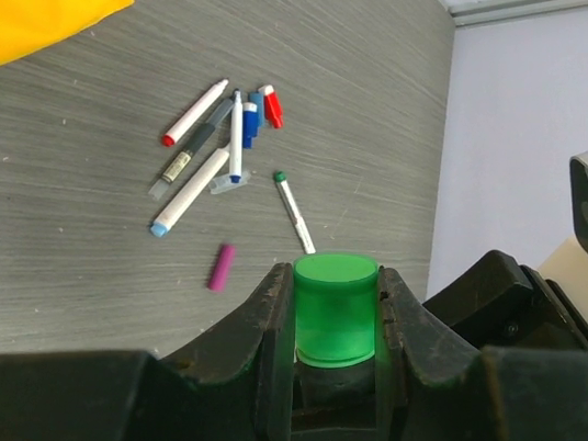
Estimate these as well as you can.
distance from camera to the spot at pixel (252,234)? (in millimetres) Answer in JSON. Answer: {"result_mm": 456}
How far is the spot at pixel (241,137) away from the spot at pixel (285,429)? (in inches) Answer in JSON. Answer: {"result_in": 13.0}
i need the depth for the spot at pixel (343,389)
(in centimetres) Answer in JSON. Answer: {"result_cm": 15.2}
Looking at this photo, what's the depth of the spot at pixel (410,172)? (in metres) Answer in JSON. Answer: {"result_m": 0.689}
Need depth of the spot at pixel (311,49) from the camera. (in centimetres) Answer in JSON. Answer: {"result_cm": 49.8}
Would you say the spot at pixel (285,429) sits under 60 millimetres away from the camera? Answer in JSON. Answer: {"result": false}
